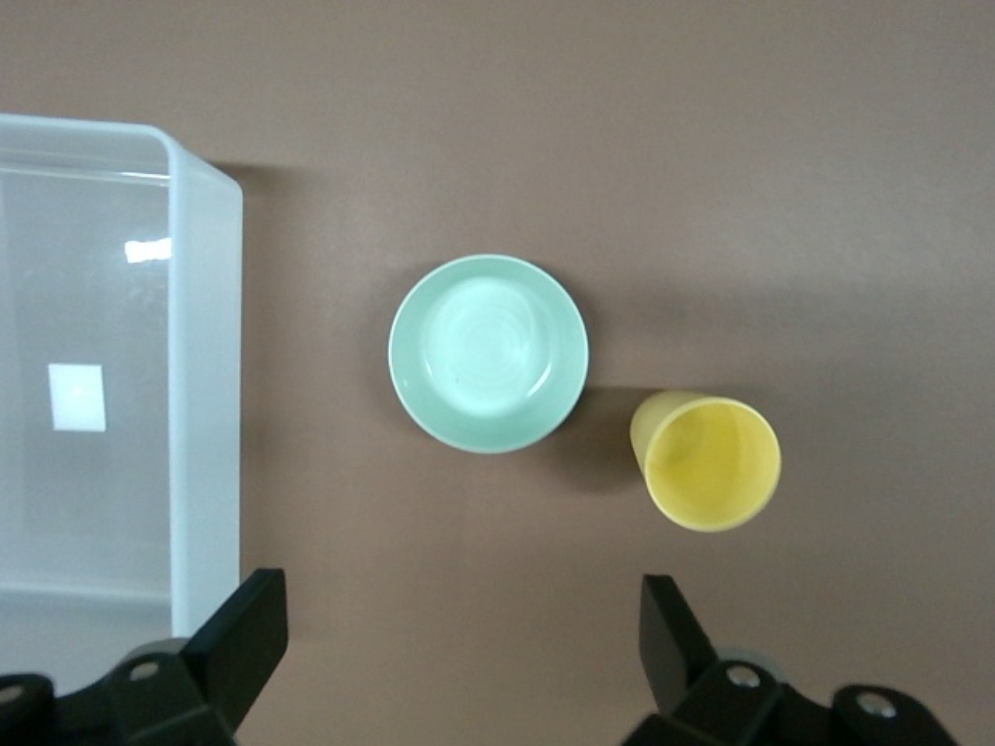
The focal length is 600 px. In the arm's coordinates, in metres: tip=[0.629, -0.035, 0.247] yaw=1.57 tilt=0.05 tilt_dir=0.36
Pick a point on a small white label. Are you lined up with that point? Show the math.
Small white label: pixel (73, 387)
Spot straight below the gripper: (480, 433)
Error right in the image ≈ -0.272 m
Error up in the image ≈ 0.032 m
Image right, in the arm's axes = (cos(yaw), sin(yaw)) = (cos(1.57), sin(1.57)) = (0.001, 1.000)
Image up, in the arm's axes = (-sin(yaw), cos(yaw)) = (-1.000, 0.001)
Move = error right * image right + error up * image up = -0.272 * (0.001, 1.000) + 0.032 * (-1.000, 0.001) = (-0.032, -0.272) m
Goal = tip + move = (0.629, -0.035) + (-0.032, -0.272) = (0.597, -0.307) m
Length of the move = sqrt((-0.032)^2 + (-0.272)^2) = 0.274 m
Lined up (within 0.02 m)? 0.274 >= 0.02, so no
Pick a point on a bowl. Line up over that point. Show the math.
Bowl: pixel (488, 334)
Spot straight below the gripper: (480, 433)
Error right in the image ≈ 0.007 m
Error up in the image ≈ 0.060 m
Image right, in the arm's axes = (cos(yaw), sin(yaw)) = (cos(1.57), sin(1.57)) = (0.001, 1.000)
Image up, in the arm's axes = (-sin(yaw), cos(yaw)) = (-1.000, 0.001)
Move = error right * image right + error up * image up = 0.007 * (0.001, 1.000) + 0.060 * (-1.000, 0.001) = (-0.060, 0.007) m
Goal = tip + move = (0.629, -0.035) + (-0.060, 0.007) = (0.569, -0.028) m
Length of the move = sqrt((-0.060)^2 + 0.007^2) = 0.060 m
Lined up already (within 0.02 m)? 0.060 >= 0.02, so no
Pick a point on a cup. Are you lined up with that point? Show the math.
Cup: pixel (706, 449)
Spot straight below the gripper: (480, 433)
Error right in the image ≈ 0.150 m
Error up in the image ≈ -0.019 m
Image right, in the arm's axes = (cos(yaw), sin(yaw)) = (cos(1.57), sin(1.57)) = (0.001, 1.000)
Image up, in the arm's axes = (-sin(yaw), cos(yaw)) = (-1.000, 0.001)
Move = error right * image right + error up * image up = 0.150 * (0.001, 1.000) + (-0.019) * (-1.000, 0.001) = (0.019, 0.150) m
Goal = tip + move = (0.629, -0.035) + (0.019, 0.150) = (0.648, 0.115) m
Length of the move = sqrt(0.019^2 + 0.150^2) = 0.151 m
Lined up (within 0.02 m)? 0.151 >= 0.02, so no
